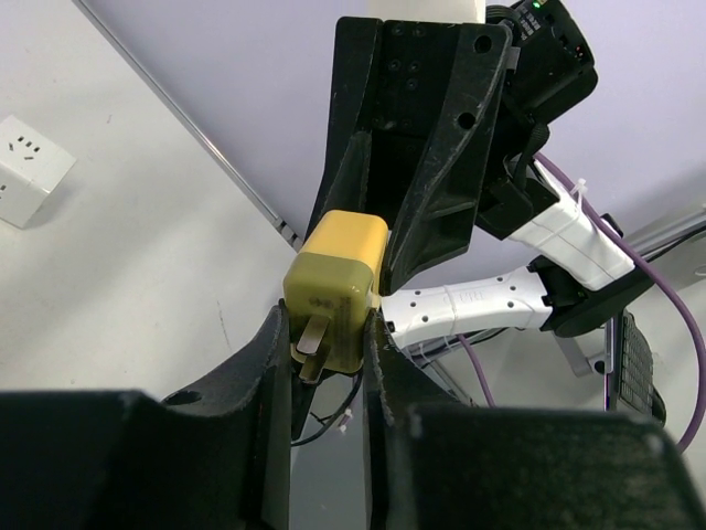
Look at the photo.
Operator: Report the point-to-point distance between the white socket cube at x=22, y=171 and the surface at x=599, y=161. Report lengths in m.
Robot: 0.732
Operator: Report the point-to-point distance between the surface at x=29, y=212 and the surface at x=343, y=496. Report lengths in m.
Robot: 0.453
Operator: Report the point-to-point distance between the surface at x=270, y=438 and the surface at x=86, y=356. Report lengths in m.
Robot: 0.366
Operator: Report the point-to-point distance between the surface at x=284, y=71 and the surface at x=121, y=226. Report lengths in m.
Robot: 0.352
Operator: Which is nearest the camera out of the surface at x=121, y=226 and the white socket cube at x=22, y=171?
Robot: white socket cube at x=22, y=171
